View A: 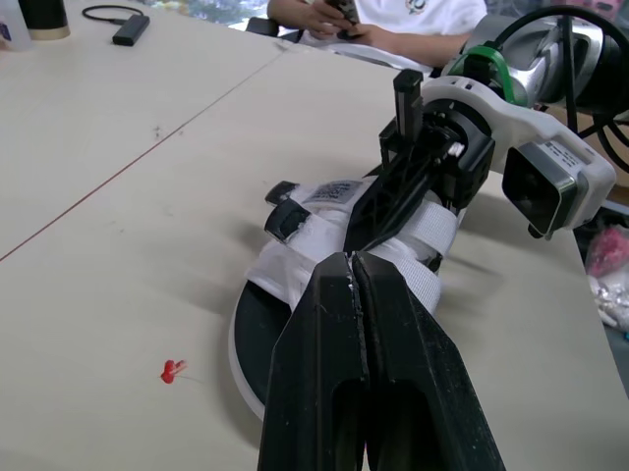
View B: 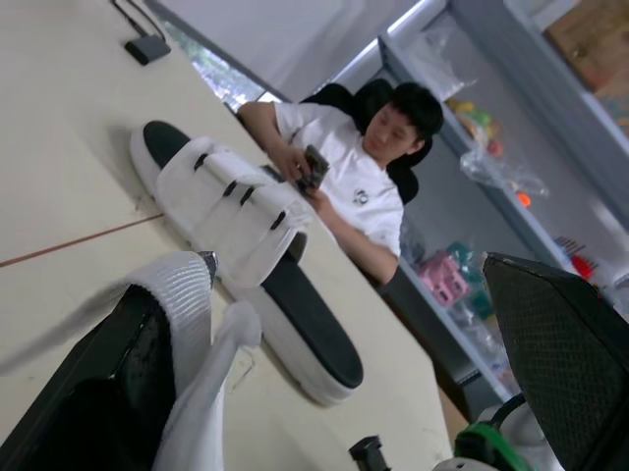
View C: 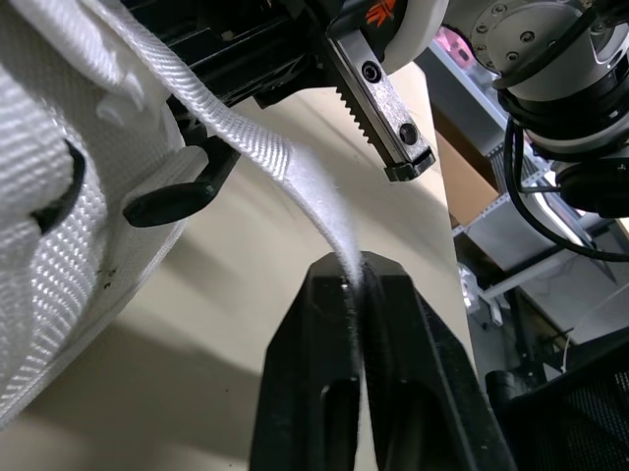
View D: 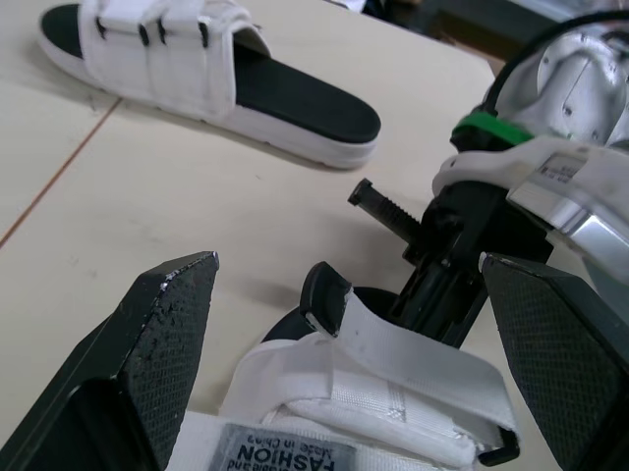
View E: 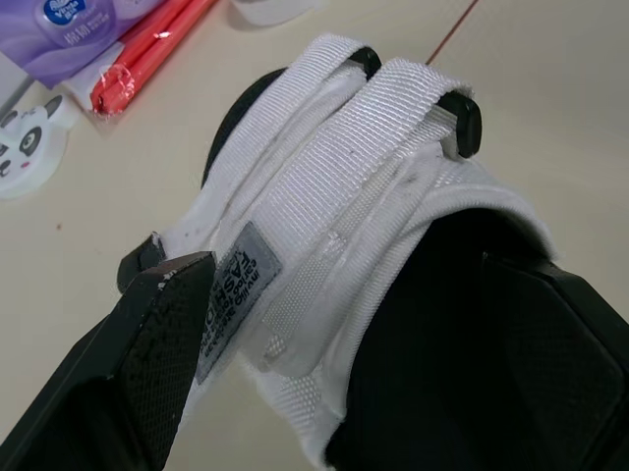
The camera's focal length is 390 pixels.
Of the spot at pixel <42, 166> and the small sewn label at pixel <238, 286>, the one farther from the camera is the spot at pixel <42, 166>.
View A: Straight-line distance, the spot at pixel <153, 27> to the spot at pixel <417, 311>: 0.665 m.
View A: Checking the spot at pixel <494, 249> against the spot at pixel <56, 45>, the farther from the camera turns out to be the spot at pixel <56, 45>.
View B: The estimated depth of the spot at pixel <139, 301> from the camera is 0.068 m.
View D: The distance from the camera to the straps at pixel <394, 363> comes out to 0.134 m.
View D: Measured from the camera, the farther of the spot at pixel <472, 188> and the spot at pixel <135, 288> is the spot at pixel <472, 188>.
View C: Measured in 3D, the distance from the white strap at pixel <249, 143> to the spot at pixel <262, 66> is 0.039 m.
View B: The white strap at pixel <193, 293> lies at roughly 0.078 m from the camera.
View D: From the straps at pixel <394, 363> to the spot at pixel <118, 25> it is 0.252 m.
